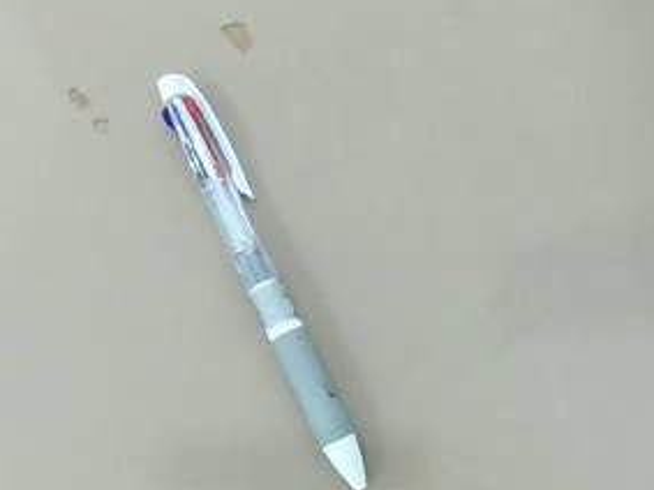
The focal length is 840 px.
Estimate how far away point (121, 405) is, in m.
0.26
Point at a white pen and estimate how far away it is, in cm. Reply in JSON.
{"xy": [259, 280], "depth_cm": 24.7}
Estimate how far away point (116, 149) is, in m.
0.27
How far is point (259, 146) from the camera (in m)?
0.26
